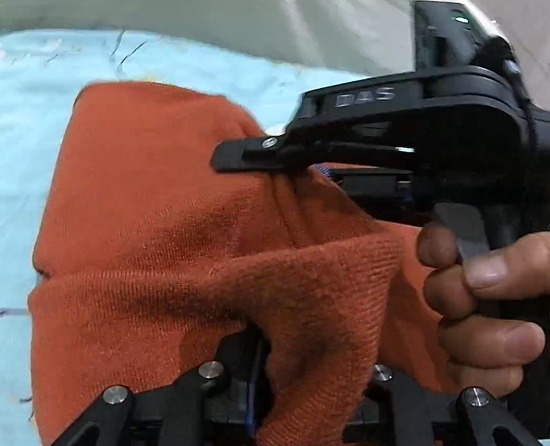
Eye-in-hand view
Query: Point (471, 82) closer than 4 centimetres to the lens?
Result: no
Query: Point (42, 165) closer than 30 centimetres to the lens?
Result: yes
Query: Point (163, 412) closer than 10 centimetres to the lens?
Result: yes
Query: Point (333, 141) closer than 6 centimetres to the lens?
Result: no
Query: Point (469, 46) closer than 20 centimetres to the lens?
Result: yes
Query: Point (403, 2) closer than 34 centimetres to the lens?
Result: no
